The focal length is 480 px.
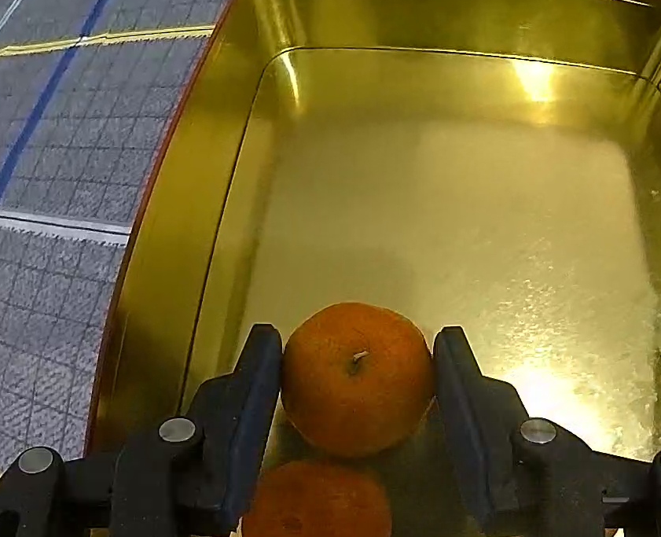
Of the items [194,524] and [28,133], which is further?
[28,133]

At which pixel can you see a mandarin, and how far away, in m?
[356,377], 0.107 m

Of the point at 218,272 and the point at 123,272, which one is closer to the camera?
the point at 123,272

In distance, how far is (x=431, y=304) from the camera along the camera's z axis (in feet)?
0.481

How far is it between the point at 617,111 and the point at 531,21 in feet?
0.167

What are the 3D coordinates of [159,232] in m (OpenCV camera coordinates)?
(-0.045, -0.009, 0.121)

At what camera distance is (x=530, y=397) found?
13.3 centimetres

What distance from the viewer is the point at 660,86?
6.20 inches

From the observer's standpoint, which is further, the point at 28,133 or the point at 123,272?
the point at 28,133

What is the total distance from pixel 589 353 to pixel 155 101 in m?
0.196

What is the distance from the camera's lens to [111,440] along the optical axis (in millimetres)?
102

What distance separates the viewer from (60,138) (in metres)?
0.195

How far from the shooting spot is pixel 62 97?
206 mm

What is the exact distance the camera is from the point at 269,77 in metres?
0.179

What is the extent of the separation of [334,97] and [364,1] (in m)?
0.039

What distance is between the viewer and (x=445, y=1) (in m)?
0.153

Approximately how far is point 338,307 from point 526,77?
12.5 centimetres

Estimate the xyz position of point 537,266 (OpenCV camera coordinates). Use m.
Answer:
(0.067, 0.001, 0.146)
